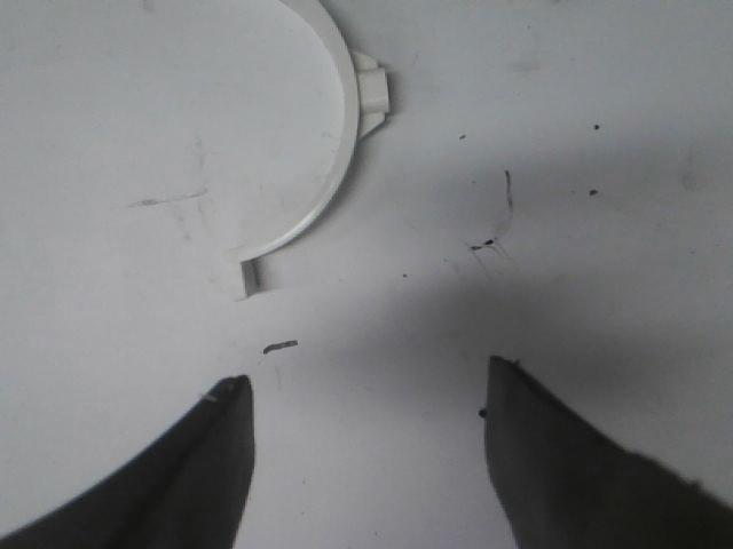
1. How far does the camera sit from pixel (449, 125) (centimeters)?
roughly 24.0 cm
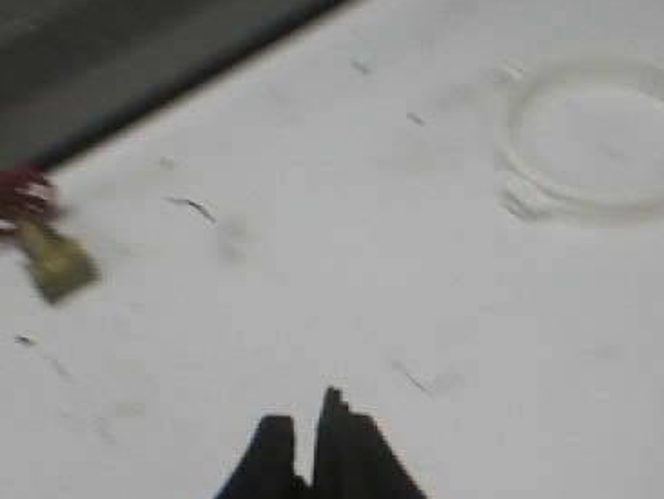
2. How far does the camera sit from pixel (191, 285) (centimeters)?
roughly 49.7 cm
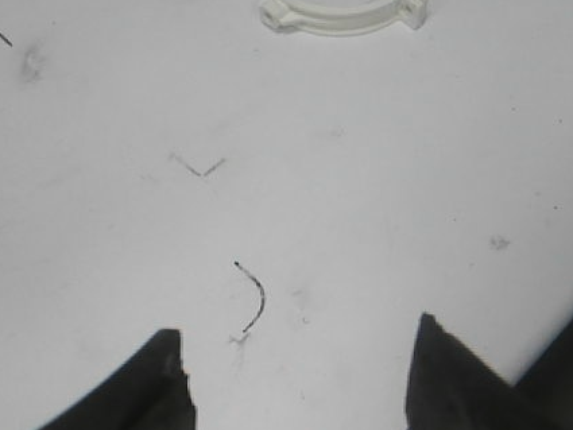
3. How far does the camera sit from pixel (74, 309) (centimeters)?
roughly 36.8 cm
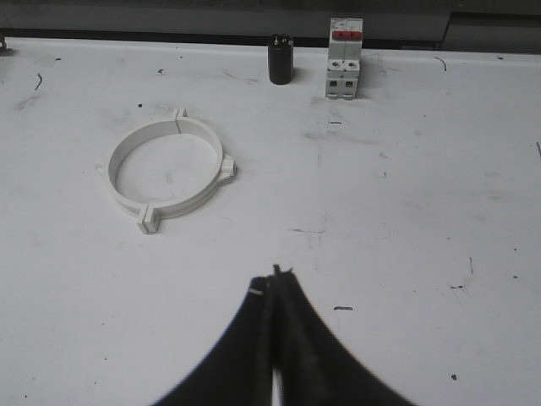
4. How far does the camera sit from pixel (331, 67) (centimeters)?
roughly 46.0 cm
